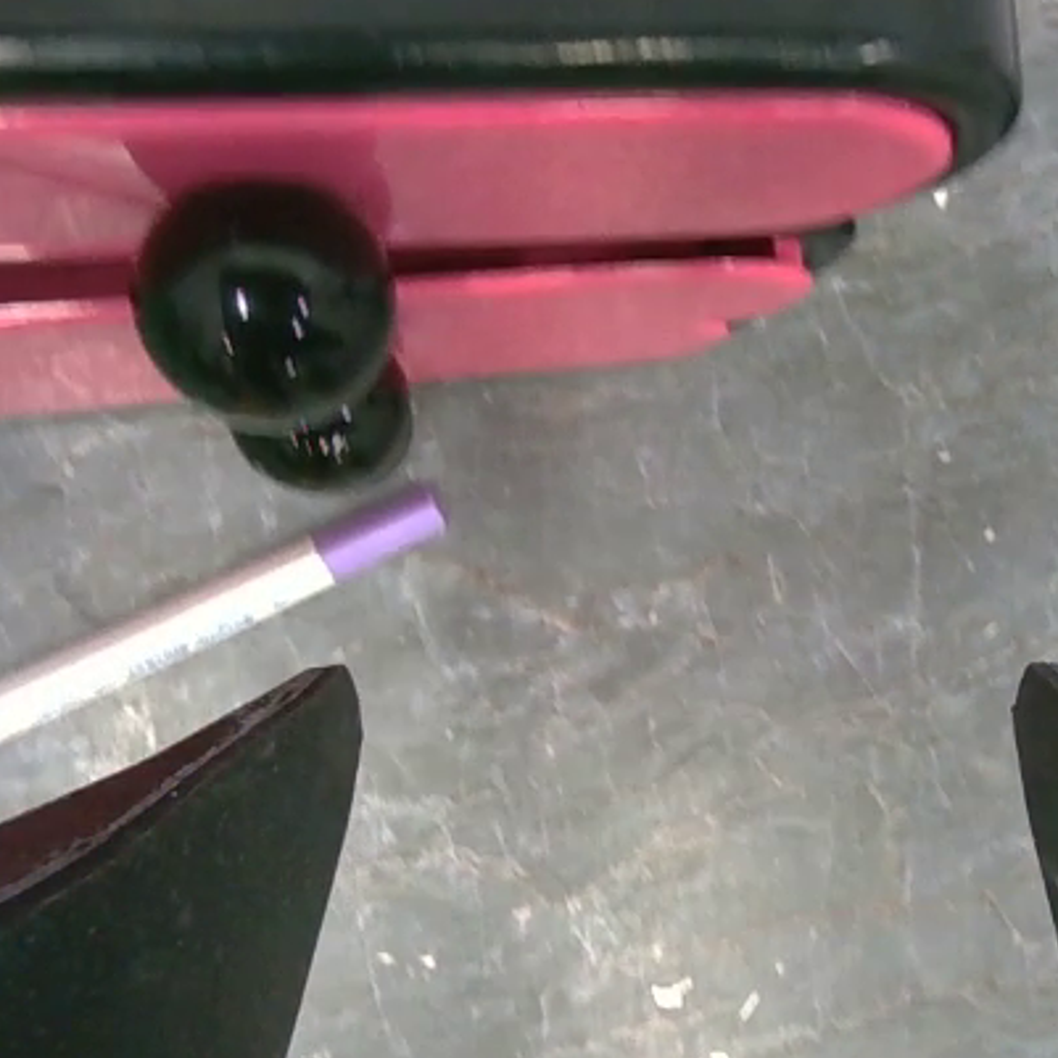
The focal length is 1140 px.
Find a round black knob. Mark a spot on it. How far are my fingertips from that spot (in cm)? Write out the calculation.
Where the fingertips would meet: at (686, 698), depth ~ 14.9 cm
Round black knob: at (267, 288), depth ~ 13.2 cm
Forward = object depth - fingertip depth = 13.2 - 14.9 = -1.7 cm
Right of the fingertips ~ -4.9 cm
Down from the fingertips ~ -5.0 cm
Total distance = sqrt(forward**2 + right**2 + down**2) = sqrt((-1.7)**2 + (-4.9)**2 + (-5.0)**2) = 7.2 cm
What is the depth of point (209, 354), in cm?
13.4
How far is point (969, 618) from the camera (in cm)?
32.6
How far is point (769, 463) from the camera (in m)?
0.312
